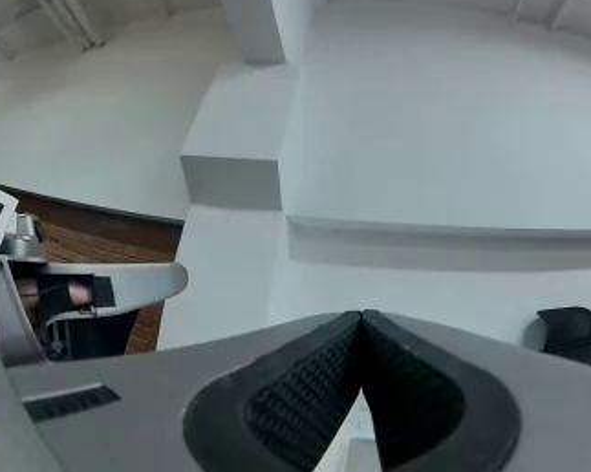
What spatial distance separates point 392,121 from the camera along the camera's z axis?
1.104m

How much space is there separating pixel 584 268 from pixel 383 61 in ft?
4.883

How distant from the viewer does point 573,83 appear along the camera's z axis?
0.941 metres

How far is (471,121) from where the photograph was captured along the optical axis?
1024 millimetres

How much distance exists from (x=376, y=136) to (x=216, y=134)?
0.663 metres

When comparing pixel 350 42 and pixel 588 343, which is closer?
pixel 588 343

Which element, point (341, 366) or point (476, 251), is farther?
point (476, 251)

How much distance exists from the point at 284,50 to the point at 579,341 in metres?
1.774

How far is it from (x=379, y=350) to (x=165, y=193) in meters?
1.378

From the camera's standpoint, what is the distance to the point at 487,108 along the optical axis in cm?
102.1

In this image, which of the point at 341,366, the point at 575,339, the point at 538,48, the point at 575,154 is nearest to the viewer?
the point at 341,366

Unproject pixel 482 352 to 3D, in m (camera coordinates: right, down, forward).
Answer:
(0.053, 0.038, 0.071)

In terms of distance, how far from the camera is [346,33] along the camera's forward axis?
1.331 meters

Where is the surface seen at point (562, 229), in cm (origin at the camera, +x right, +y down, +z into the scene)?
(108.4, 2.9, 82.0)

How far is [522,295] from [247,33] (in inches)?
64.32

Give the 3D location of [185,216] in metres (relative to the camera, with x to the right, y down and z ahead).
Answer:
(-0.486, -0.074, 1.233)

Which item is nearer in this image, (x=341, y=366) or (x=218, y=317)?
(x=341, y=366)

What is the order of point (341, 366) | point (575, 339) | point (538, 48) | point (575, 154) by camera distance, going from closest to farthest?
point (341, 366) → point (575, 339) → point (575, 154) → point (538, 48)

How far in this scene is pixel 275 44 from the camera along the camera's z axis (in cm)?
102.4

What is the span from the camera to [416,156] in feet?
3.401

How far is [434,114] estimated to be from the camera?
1071mm

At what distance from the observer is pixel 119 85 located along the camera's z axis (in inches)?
64.84

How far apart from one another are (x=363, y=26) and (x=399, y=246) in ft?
4.358
